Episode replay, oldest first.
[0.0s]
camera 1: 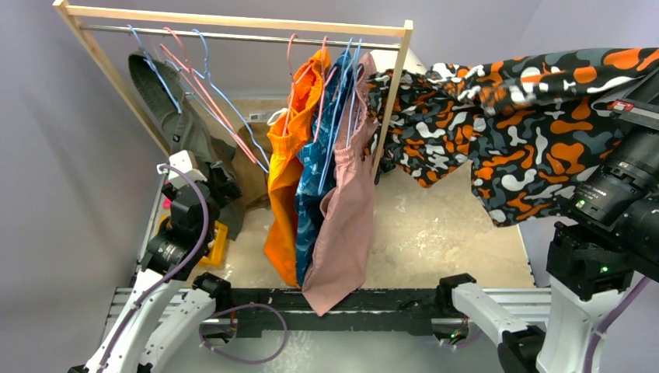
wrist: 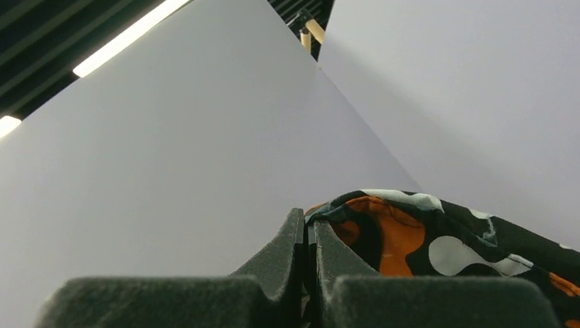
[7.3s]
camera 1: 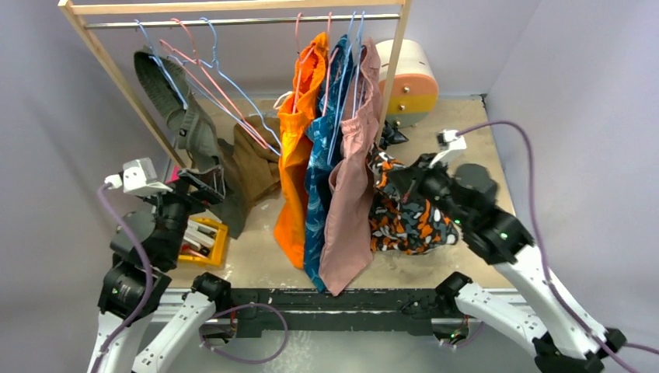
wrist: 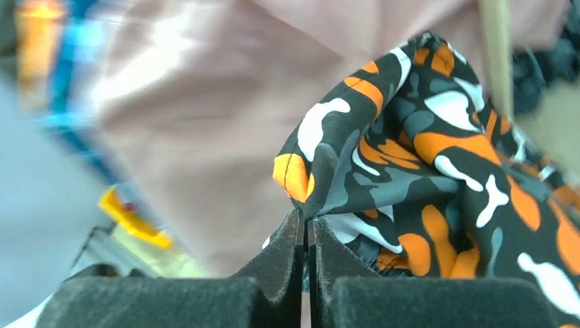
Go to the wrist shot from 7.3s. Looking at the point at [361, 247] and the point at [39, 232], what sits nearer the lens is the point at [361, 247].
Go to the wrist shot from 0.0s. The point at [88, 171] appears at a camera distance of 73.2 centimeters.
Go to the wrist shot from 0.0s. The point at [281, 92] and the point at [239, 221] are 28.7 centimeters apart.
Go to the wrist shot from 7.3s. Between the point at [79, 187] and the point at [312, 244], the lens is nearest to the point at [312, 244].
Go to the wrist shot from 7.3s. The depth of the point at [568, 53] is 36.5 centimeters.
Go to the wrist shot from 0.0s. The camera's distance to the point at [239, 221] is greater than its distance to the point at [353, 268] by 65.2 centimeters.
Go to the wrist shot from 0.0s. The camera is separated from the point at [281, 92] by 77.1 centimeters.
